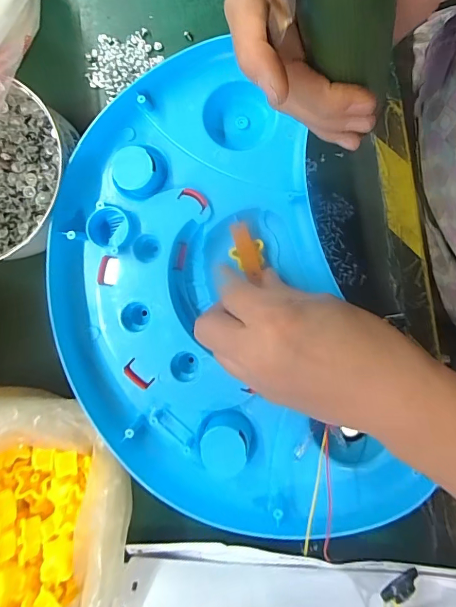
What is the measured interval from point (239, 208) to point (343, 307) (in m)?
0.108

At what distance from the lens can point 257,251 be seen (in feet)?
0.919

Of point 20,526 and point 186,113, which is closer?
point 186,113

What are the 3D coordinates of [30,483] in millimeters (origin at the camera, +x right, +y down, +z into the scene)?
(-136, 115, 316)

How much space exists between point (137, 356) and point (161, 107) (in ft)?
0.608

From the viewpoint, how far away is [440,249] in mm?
286

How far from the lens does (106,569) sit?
0.282 metres

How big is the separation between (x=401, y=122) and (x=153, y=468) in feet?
1.039

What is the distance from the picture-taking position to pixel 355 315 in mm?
211

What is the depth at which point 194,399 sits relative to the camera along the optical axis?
0.292 metres

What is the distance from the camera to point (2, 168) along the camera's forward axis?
0.298 m

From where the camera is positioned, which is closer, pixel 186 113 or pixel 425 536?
pixel 186 113

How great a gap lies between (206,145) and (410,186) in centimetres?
16.9

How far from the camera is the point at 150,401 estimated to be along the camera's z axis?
29.7cm

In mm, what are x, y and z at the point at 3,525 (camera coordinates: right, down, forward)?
(-145, 135, 307)

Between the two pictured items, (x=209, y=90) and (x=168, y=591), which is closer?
(x=209, y=90)

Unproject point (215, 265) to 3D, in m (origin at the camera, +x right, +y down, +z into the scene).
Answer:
(-0.008, -0.034, 0.282)

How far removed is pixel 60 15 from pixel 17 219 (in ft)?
0.603

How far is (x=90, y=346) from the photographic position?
0.290 meters

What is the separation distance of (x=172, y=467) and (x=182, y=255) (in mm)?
146

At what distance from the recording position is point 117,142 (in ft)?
0.900
